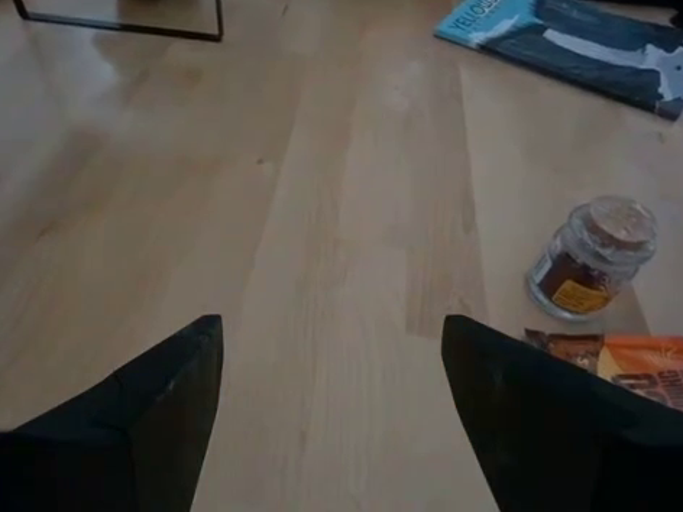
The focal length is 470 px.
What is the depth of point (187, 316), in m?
0.237
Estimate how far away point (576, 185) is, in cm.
31.5
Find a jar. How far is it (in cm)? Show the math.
Position in the image: (602, 245)
Edges: (543, 309), (639, 204)
Span in pixels = sqrt((639 - 543)^2 + (309 - 204)^2) = 142 px
True span ≈ 6.7 cm
Distance = focal length * true span / span in pixels = 470 * 6.7 / 142 = 22.2 cm
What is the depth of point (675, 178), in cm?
32.4
